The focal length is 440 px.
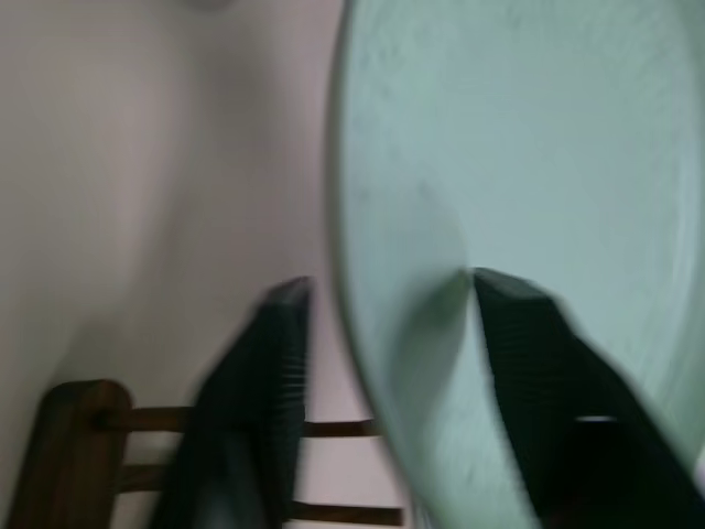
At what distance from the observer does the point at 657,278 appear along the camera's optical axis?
167mm

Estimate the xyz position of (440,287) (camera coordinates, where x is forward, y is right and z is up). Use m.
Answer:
(0.100, 0.021, -0.005)

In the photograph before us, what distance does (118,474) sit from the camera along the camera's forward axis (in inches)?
6.14

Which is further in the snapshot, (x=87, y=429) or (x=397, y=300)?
(x=87, y=429)

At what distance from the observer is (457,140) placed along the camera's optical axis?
0.107 metres

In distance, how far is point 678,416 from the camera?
166 mm

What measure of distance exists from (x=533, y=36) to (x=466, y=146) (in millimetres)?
41

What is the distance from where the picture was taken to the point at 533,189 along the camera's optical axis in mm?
126

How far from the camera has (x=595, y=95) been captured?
14.0 cm

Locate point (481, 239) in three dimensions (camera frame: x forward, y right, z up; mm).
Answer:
(112, 35, 6)

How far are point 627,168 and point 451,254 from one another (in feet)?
0.325

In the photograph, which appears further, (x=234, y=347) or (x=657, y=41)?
(x=657, y=41)

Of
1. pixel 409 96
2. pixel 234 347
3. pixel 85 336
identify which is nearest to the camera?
pixel 234 347

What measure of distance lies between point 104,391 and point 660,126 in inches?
8.92

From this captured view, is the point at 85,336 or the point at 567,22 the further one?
the point at 85,336

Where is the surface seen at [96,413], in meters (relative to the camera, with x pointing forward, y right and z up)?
(0.150, -0.087, -0.052)

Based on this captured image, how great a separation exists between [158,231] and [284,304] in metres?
0.150

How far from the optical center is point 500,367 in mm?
82

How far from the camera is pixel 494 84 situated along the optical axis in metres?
0.113

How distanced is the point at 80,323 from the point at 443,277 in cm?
14.0

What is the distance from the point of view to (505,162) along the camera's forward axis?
0.386ft

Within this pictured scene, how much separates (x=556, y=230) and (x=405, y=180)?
0.066 meters

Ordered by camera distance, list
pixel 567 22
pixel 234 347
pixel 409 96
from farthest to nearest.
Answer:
pixel 567 22 > pixel 409 96 > pixel 234 347
